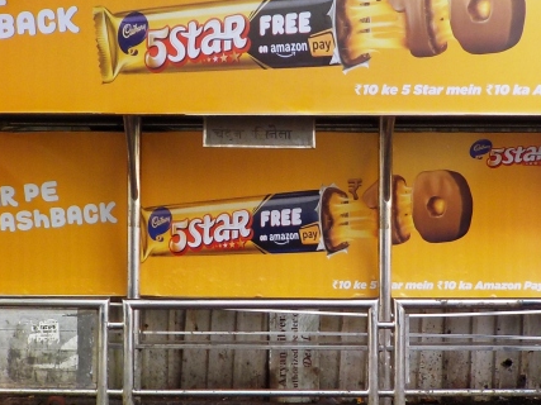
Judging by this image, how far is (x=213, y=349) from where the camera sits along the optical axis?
7.60 meters

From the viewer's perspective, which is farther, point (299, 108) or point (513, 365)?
point (513, 365)

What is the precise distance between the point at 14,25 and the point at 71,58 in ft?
1.39

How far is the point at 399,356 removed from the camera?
6.77m

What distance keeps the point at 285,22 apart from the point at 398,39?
0.73 m

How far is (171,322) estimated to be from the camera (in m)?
7.51

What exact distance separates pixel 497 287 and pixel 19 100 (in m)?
3.56

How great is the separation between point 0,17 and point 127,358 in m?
2.38

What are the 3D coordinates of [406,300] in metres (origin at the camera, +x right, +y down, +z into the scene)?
(0.95, 0.68, 6.98)

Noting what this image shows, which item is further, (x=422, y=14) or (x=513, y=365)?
(x=513, y=365)

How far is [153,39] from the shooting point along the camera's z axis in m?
6.38

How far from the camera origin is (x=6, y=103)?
20.9ft

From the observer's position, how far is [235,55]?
6.37 metres

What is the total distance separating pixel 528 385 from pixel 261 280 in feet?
7.38

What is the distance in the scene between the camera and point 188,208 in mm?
7203

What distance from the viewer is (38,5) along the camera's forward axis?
6402 millimetres

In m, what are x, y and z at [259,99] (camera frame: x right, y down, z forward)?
(-0.07, -0.66, 6.37)

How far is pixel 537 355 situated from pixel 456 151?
174 centimetres

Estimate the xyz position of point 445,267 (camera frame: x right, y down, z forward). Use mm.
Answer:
(1263, 471, 7224)

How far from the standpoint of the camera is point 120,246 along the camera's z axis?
23.8 feet
